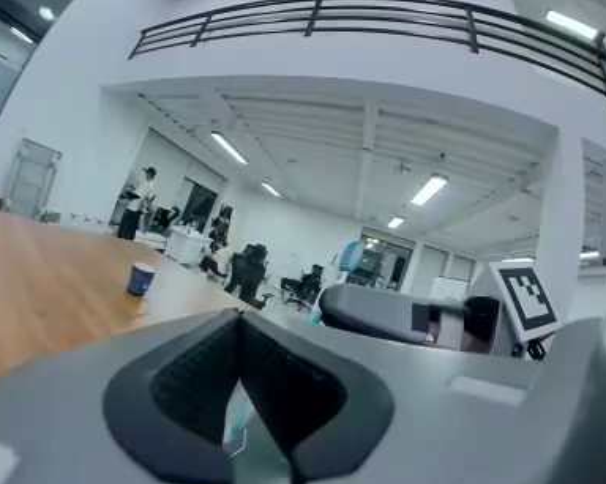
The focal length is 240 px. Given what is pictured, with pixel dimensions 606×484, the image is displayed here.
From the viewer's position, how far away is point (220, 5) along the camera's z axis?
2.290 metres

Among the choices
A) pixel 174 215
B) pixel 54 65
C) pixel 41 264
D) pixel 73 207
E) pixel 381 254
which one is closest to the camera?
pixel 41 264

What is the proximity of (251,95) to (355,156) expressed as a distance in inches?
71.10

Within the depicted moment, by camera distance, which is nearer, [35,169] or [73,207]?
[35,169]

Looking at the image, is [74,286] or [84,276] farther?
[84,276]

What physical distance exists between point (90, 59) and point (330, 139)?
154.92 inches

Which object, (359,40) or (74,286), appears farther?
(359,40)

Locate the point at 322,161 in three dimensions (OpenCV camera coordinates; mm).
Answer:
(384, -1391, 4092)

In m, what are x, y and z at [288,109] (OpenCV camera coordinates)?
(-0.122, -1.623, 2.665)

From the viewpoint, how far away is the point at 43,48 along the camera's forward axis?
4.090 ft

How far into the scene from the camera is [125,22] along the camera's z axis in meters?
2.108

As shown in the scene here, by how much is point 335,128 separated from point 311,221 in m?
3.283

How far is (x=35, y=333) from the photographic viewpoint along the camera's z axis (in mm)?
257

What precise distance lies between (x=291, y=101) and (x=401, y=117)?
4.065ft

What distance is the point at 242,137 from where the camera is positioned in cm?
385.2

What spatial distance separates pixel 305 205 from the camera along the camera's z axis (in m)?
6.095

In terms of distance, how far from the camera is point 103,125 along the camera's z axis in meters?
2.647

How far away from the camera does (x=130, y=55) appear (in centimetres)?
248.0

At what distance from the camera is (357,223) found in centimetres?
580.6

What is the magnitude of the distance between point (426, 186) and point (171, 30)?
13.552 ft

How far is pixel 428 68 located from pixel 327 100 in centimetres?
112.1

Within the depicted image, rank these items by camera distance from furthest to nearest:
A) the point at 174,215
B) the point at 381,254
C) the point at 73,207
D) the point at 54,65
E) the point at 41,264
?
the point at 381,254, the point at 174,215, the point at 73,207, the point at 54,65, the point at 41,264

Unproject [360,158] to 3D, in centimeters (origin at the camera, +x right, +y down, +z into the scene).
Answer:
(90.4, -122.2, 351.3)
